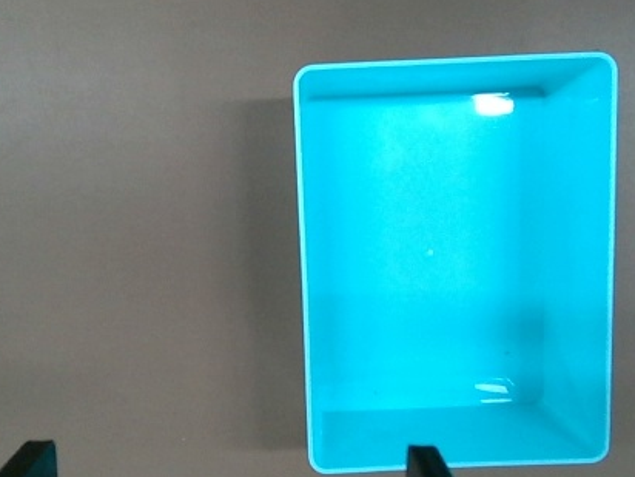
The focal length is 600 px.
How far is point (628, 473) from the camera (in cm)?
57.2
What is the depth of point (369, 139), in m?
0.538
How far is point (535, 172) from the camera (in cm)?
53.4
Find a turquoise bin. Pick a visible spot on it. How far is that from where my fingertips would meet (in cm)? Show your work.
Where the fingertips would meet: at (237, 459), depth ≈ 16.4 cm
Turquoise bin: at (455, 178), depth ≈ 54.0 cm
Ahead = object depth - fingertip depth = 54.0 - 16.4 = 37.6 cm
Right of the fingertips ≈ 17.3 cm
Down from the fingertips ≈ -11.7 cm
Total distance = √(ahead² + right² + down²) = √(37.6² + 17.3² + (-11.7)²) = 43.0 cm
